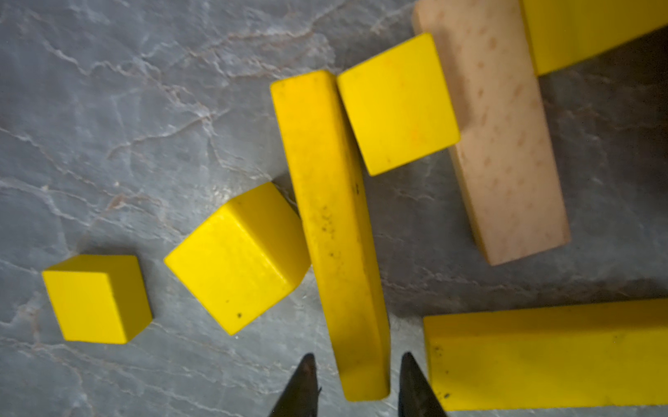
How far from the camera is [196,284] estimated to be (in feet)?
0.283

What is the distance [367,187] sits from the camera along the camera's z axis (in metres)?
0.098

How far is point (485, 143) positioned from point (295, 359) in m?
0.111

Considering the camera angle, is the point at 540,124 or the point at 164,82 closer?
the point at 540,124

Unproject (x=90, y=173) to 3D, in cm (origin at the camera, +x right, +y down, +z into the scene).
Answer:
(-9.6, -1.3, 11.9)

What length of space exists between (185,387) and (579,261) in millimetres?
178

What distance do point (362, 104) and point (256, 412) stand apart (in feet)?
0.464

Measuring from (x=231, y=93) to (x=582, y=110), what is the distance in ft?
0.375

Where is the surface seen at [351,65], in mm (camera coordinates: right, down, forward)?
(6, -43, 91)

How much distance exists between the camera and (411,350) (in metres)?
0.111

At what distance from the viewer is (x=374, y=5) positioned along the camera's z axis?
3.36 inches

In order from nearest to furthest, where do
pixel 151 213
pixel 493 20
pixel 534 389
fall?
pixel 493 20, pixel 534 389, pixel 151 213

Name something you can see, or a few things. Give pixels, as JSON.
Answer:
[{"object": "long yellow bar", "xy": [333, 230]}]

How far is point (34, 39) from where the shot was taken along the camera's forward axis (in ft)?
0.359

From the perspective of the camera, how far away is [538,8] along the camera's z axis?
6.4 centimetres

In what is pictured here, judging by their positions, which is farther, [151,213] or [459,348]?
[151,213]

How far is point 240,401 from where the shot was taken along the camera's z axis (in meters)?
0.135

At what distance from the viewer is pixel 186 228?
0.384ft
